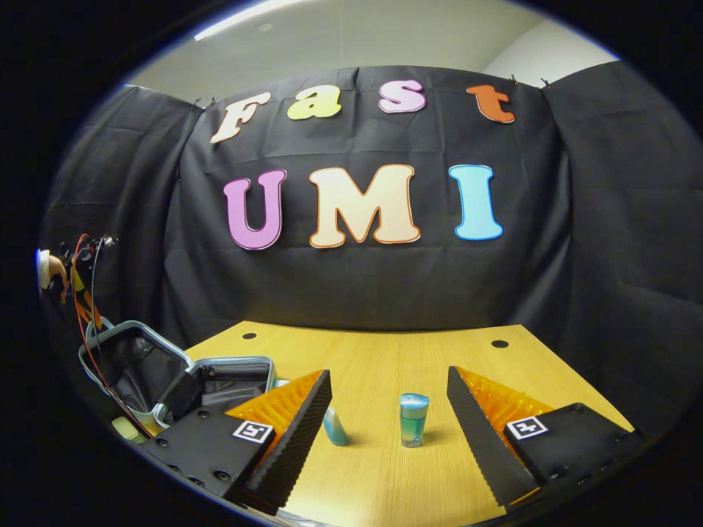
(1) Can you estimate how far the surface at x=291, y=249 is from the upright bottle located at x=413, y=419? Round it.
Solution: 28 inches
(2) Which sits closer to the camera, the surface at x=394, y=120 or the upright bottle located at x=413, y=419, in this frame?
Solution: the upright bottle located at x=413, y=419
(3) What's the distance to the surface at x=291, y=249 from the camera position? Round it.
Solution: 32 inches
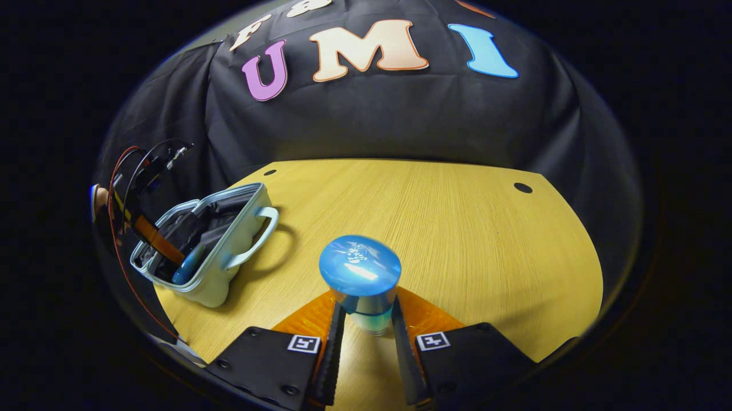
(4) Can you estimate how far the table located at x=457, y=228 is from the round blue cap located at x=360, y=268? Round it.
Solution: 10 inches
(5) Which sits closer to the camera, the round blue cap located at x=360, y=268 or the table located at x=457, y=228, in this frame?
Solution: the round blue cap
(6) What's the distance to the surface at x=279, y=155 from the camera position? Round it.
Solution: 28 inches
